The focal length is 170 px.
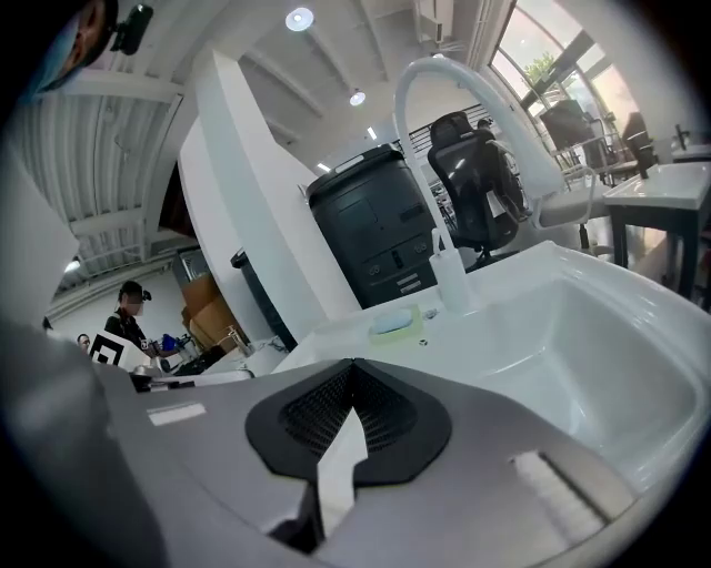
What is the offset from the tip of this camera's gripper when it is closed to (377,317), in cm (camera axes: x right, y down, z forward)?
(5.6, 3.8, 28.9)

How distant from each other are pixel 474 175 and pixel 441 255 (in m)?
0.920

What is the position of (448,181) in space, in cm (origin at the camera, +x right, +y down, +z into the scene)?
(52.8, -56.9, 81.9)

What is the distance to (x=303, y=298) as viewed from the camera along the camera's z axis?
21.32 inches

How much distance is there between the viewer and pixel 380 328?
36.1cm

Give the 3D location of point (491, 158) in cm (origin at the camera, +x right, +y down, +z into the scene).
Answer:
(78.6, -71.2, 69.2)

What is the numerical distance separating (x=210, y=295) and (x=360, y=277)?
1292 mm

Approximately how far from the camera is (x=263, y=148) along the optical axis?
54.1 cm

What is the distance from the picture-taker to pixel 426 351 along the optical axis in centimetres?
31.1

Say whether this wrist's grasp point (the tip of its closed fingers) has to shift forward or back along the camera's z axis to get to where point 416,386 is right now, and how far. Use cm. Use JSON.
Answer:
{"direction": "back", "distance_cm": 3.7}

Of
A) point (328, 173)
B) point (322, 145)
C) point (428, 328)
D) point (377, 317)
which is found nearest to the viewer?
point (428, 328)

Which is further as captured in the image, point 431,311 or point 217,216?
point 217,216

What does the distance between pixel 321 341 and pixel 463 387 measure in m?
0.444

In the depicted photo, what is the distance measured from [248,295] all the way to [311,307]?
958 mm

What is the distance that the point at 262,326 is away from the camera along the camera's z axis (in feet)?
3.950

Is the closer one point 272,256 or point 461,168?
point 272,256

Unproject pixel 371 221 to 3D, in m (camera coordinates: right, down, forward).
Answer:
(0.065, -0.256, 0.709)

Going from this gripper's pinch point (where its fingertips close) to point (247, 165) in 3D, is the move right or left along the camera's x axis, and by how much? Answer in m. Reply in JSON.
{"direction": "left", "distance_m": 0.371}

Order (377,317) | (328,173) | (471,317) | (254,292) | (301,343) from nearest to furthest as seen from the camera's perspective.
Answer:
(471,317)
(377,317)
(301,343)
(328,173)
(254,292)

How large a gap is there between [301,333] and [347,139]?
6041 mm

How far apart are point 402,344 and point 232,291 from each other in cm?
133.9

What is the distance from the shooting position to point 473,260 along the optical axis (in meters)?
1.178

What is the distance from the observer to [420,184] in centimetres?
25.1

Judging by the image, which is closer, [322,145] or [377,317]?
[377,317]

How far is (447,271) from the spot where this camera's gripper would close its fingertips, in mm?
250

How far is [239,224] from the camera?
0.533 meters

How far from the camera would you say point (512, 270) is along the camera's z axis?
26.5cm
